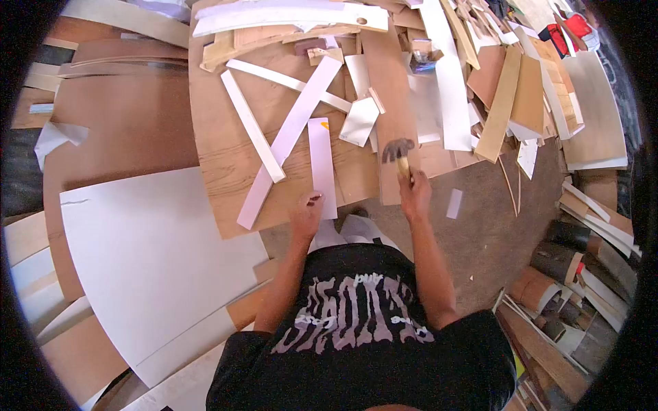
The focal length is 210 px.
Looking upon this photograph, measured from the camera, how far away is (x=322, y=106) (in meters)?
0.598

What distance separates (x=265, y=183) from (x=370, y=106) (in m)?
0.373

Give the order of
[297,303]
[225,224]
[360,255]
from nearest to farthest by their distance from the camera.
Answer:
[297,303], [360,255], [225,224]

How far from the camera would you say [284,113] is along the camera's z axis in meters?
0.600

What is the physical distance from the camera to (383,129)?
0.577 meters

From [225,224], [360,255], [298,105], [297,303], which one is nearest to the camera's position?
[297,303]

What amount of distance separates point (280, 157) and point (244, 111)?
190 millimetres

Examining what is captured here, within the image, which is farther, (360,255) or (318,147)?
(318,147)

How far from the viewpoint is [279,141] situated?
23.18 inches

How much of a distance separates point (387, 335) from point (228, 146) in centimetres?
67.0

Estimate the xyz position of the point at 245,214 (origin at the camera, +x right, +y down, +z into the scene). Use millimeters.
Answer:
(-250, 50, 619)

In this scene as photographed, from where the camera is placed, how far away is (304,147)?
624 millimetres

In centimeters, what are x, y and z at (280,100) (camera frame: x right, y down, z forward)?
(-14.4, -30.7, 59.9)

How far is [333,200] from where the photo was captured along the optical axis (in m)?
0.627

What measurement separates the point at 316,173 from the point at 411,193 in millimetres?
280

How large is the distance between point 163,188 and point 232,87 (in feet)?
2.583

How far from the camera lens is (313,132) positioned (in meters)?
0.609

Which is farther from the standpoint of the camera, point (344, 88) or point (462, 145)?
point (344, 88)

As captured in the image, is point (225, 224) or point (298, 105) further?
point (225, 224)

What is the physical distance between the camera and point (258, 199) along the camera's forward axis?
604mm

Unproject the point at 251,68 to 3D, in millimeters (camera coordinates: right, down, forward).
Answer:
(-259, -449, 595)

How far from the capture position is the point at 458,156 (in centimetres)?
63.7

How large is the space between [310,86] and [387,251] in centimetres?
52.4
